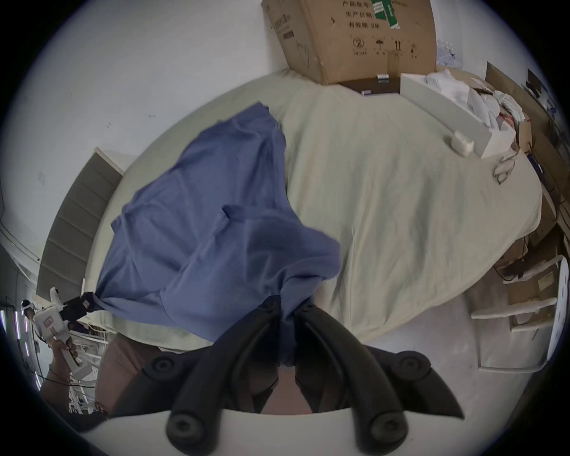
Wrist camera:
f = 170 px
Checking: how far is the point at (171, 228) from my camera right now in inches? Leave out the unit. 11.1
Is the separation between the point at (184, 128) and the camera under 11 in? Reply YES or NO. NO
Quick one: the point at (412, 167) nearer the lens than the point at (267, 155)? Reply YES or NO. YES
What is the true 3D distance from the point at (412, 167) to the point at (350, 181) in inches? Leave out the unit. 3.9
